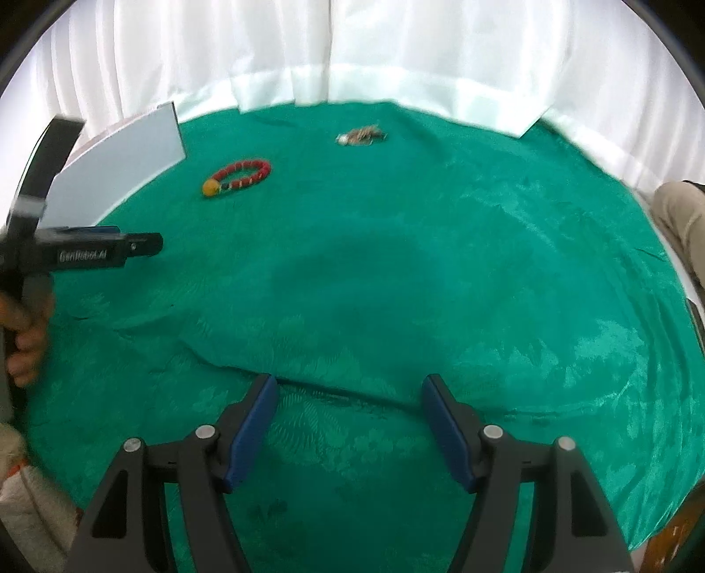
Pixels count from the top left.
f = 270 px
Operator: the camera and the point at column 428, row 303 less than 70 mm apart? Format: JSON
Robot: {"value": false}
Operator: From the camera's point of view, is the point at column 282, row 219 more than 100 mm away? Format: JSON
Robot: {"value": true}
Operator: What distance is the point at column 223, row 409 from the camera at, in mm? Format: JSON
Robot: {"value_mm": 106}
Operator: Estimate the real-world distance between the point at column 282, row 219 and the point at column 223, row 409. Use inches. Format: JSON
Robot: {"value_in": 5.4}
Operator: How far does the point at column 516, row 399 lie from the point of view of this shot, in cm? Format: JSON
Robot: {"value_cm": 10.7}
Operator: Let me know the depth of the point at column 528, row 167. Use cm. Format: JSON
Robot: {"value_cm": 27.4}
